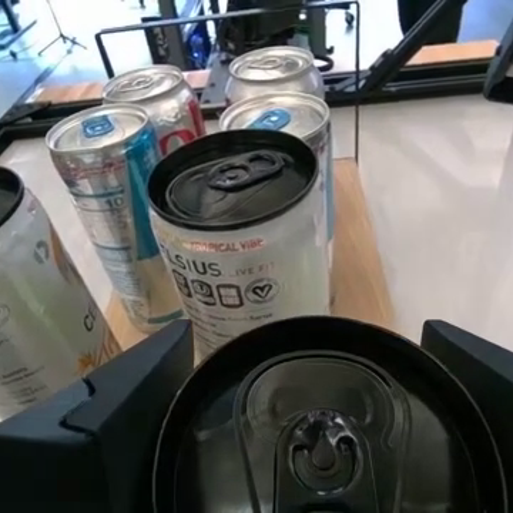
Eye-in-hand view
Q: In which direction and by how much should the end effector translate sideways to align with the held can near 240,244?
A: 0.018 m left.
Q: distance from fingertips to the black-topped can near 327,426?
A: 0.035 m.
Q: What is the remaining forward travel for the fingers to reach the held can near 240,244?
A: 0.035 m.
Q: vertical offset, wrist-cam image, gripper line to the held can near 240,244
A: 0.013 m up.
